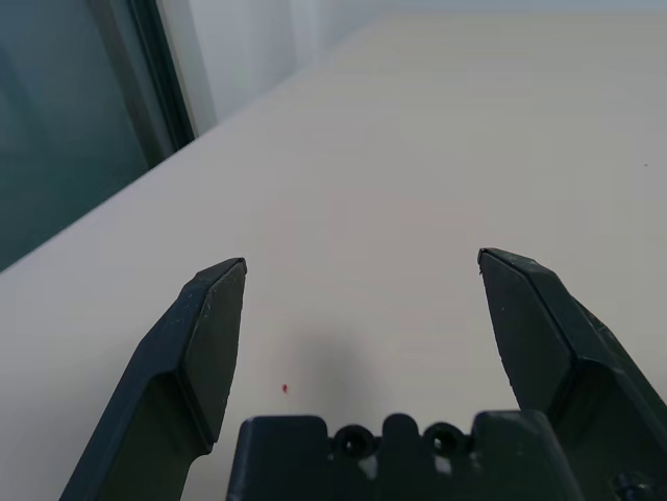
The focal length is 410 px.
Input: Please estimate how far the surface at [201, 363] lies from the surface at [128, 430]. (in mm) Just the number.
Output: 21
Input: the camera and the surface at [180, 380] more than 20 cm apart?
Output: no
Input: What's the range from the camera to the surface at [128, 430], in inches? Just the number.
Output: 2.7
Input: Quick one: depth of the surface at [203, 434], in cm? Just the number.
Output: 8.9
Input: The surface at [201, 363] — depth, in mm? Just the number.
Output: 88
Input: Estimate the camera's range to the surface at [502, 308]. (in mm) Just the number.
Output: 108
